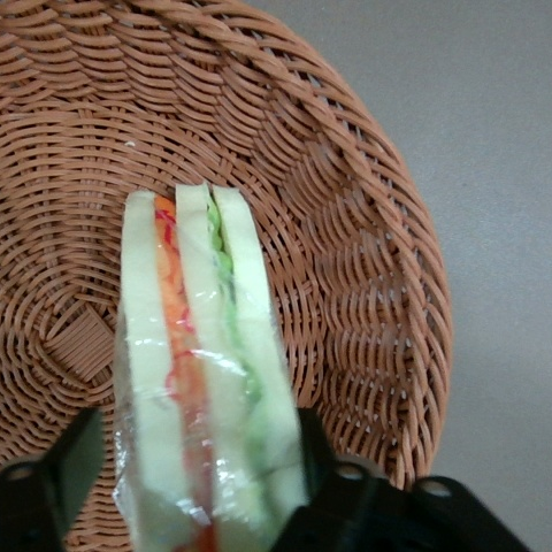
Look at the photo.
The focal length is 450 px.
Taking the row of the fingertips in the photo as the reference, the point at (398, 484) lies below it.
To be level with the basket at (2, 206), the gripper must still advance 4.9 centimetres.
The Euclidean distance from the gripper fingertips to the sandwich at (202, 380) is 4.3 centimetres.
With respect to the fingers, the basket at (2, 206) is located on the left.
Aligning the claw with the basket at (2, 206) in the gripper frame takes 9.1 centimetres left and 7.9 centimetres up.
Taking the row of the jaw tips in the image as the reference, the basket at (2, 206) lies above it.
